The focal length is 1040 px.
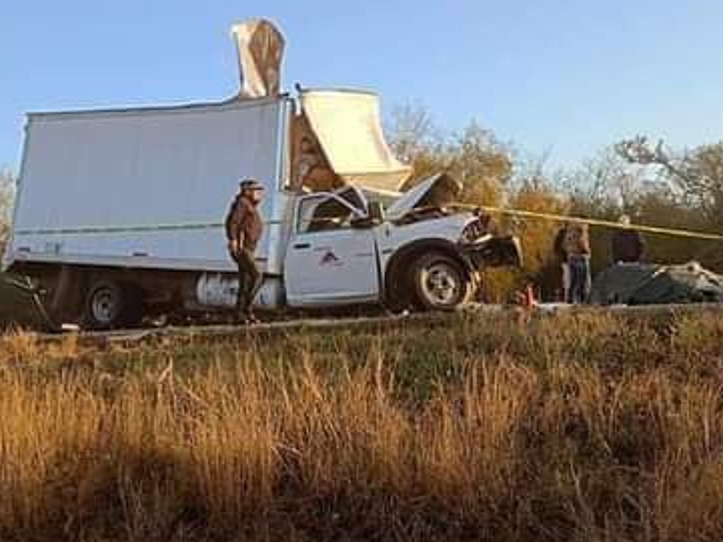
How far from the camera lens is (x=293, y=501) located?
195 inches

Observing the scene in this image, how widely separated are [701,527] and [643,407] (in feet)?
5.24

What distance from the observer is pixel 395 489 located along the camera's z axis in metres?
4.78

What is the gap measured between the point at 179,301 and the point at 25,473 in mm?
11827

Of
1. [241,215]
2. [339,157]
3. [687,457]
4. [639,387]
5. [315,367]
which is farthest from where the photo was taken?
[339,157]

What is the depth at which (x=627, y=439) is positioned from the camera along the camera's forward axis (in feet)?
17.4

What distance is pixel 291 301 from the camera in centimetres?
1502

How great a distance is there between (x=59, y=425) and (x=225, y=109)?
1087 centimetres

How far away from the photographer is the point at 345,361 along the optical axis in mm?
7250

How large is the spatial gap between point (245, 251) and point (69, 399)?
6.57 meters

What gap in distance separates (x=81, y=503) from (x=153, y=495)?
0.39 metres

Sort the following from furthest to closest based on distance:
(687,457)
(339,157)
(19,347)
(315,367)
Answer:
1. (339,157)
2. (19,347)
3. (315,367)
4. (687,457)

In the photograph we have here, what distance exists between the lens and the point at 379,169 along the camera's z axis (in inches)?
657

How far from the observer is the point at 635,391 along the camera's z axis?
5.72 meters

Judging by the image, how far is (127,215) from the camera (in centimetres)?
1676

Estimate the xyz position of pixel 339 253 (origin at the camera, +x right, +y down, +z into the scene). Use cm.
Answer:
(-32, -26, 1456)

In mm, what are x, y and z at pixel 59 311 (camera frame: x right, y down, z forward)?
(-5159, 685, 17423)

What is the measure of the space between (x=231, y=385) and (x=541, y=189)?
2639cm

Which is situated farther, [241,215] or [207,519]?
[241,215]

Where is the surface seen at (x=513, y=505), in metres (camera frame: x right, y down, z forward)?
(0.65, 1.01, 4.62)

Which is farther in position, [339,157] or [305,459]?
[339,157]

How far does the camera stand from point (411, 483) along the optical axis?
477 centimetres

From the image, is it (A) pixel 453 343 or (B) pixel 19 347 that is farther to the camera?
(B) pixel 19 347
